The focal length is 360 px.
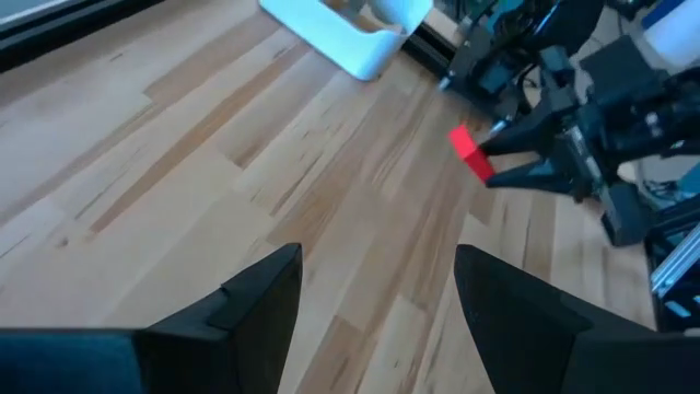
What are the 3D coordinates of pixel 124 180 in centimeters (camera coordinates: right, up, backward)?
(-17.8, 1.6, -27.4)

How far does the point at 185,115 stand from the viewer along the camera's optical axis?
12.73 inches

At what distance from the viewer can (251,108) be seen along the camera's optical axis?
35.9 cm

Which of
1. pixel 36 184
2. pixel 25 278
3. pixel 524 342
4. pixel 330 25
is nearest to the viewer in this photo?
pixel 524 342

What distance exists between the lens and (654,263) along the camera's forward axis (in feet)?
1.776

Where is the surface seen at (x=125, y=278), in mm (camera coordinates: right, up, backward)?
(-158, -54, -243)

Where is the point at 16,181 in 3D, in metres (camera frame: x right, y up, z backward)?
(-0.233, 0.013, -0.243)

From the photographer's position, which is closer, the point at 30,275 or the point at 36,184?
the point at 30,275

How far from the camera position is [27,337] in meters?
0.034

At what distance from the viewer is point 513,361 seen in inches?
3.02

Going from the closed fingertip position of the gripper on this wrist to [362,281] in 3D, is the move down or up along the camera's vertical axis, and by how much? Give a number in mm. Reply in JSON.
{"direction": "down", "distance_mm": 55}

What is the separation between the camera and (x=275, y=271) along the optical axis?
82 mm

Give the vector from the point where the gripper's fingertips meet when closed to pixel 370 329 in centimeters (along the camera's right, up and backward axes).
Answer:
(0.5, -9.2, -19.3)

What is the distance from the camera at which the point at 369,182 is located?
1.252 feet

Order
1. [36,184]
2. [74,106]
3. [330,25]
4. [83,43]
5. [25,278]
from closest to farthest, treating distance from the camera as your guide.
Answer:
[25,278] < [36,184] < [74,106] < [83,43] < [330,25]

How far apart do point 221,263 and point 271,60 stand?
247 millimetres

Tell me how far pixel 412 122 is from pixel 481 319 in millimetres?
400

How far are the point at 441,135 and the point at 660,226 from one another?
0.402 metres

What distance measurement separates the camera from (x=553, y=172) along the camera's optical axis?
31.5 centimetres

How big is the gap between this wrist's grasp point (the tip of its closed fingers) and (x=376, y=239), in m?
0.242

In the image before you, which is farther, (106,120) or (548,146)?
(548,146)

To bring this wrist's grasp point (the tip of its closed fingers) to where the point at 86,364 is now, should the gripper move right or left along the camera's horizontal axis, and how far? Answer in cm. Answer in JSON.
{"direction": "left", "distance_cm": 3.6}

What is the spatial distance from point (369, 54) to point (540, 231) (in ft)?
1.048

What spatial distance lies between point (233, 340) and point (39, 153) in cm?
29.6

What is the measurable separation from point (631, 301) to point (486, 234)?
255mm

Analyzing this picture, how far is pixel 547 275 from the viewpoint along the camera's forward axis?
43.3 cm

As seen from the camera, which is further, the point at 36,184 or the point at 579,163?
the point at 579,163
